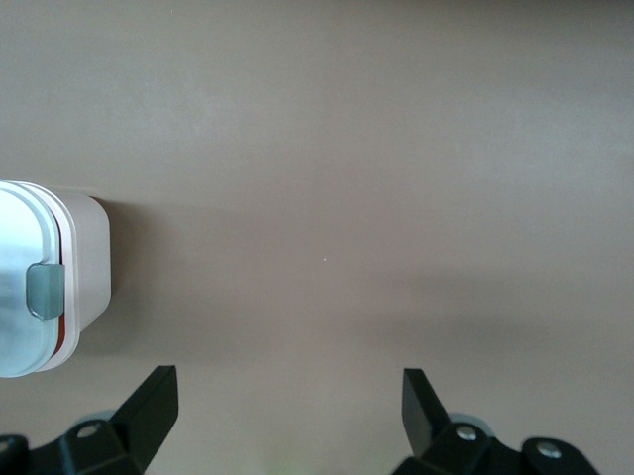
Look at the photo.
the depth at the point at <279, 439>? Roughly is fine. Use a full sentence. Along the camera's viewing axis, the point at <279, 439> is 65 cm out.
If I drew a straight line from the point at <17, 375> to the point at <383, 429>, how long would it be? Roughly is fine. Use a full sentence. Measured point to point, the point at <17, 375> and the point at <383, 429> are 53 cm apart.
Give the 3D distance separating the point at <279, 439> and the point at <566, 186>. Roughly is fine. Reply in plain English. Straight-line distance, the point at <279, 439> to the point at <566, 186>: 62 cm.
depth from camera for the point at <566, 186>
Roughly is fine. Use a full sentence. Seen from the camera, the point at <566, 186> lies at a depth of 59 cm.
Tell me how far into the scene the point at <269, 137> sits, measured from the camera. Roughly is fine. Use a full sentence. From the lens, the point at <269, 137> is about 57 cm away.
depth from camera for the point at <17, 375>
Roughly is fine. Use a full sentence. Seen from the camera, the point at <17, 375> lies at a depth of 45 cm.
